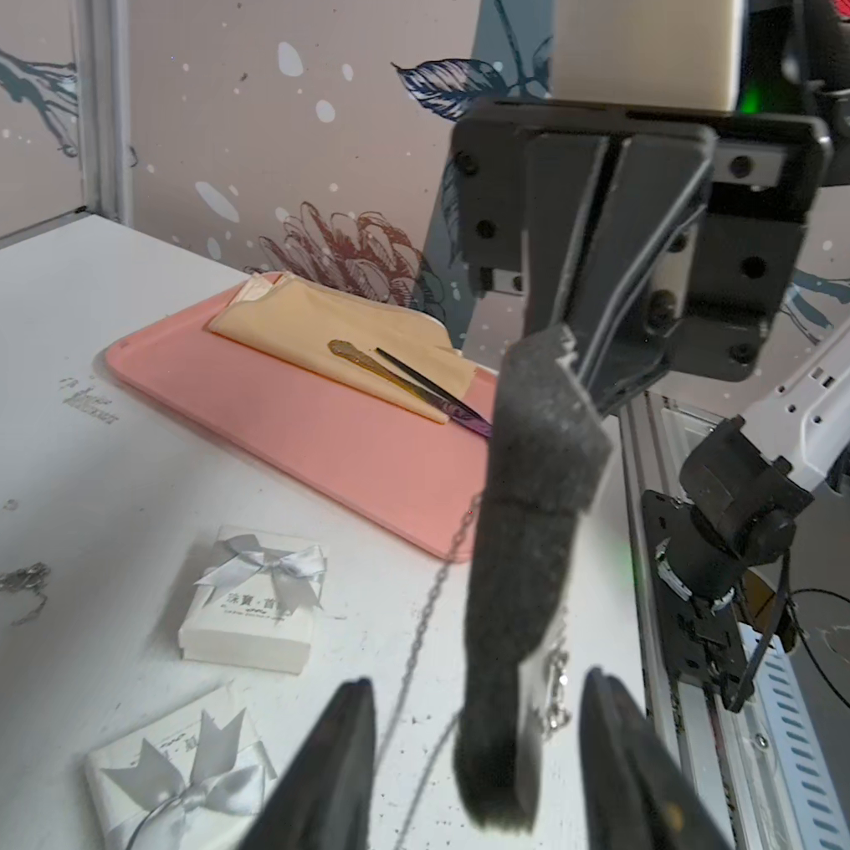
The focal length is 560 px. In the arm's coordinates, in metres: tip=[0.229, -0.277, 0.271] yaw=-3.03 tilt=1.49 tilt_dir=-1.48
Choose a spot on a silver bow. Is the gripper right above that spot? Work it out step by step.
Silver bow: at (225, 786)
Where the gripper would land: (476, 699)
Gap right in the picture ~ -0.063 m
Gap up in the picture ~ 0.085 m (as if seen from straight overhead; perspective puts the point's pixel below the landing spot)
Picture right, in the arm's axes = (cos(yaw), sin(yaw)) = (cos(-3.03), sin(-3.03)) = (-0.994, -0.111)
Picture up, in the arm's axes = (-sin(yaw), cos(yaw)) = (0.111, -0.994)
Move = gap right * picture right + gap up * picture up = -0.063 * (-0.994, -0.111) + 0.085 * (0.111, -0.994) = (0.072, -0.077) m
Goal = tip + move = (0.229, -0.277) + (0.072, -0.077) = (0.301, -0.354) m
Length of the move = sqrt(0.072**2 + (-0.077)**2) = 0.105 m
Lined up (within 0.02 m)? 0.105 >= 0.02, so no
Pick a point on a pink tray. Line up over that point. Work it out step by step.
Pink tray: at (398, 466)
Where the gripper would land: (476, 699)
Gap right in the picture ~ -0.005 m
Gap up in the picture ~ 0.352 m
Picture right, in the arm's axes = (cos(yaw), sin(yaw)) = (cos(-3.03), sin(-3.03)) = (-0.994, -0.111)
Picture up, in the arm's axes = (-sin(yaw), cos(yaw)) = (0.111, -0.994)
Move = gap right * picture right + gap up * picture up = -0.005 * (-0.994, -0.111) + 0.352 * (0.111, -0.994) = (0.044, -0.349) m
Goal = tip + move = (0.229, -0.277) + (0.044, -0.349) = (0.273, -0.626) m
Length of the move = sqrt(0.044**2 + (-0.349)**2) = 0.352 m
Already lined up (within 0.02 m)? 0.352 >= 0.02, so no
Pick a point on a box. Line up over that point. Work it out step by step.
Box: at (248, 627)
Where the gripper would land: (476, 699)
Gap right in the picture ~ -0.077 m
Gap up in the picture ~ 0.157 m
Picture right, in the arm's axes = (cos(yaw), sin(yaw)) = (cos(-3.03), sin(-3.03)) = (-0.994, -0.111)
Picture up, in the arm's axes = (-sin(yaw), cos(yaw)) = (0.111, -0.994)
Move = gap right * picture right + gap up * picture up = -0.077 * (-0.994, -0.111) + 0.157 * (0.111, -0.994) = (0.094, -0.148) m
Goal = tip + move = (0.229, -0.277) + (0.094, -0.148) = (0.323, -0.425) m
Length of the move = sqrt(0.094**2 + (-0.148)**2) = 0.175 m
Already lined up (within 0.02 m)? 0.175 >= 0.02, so no
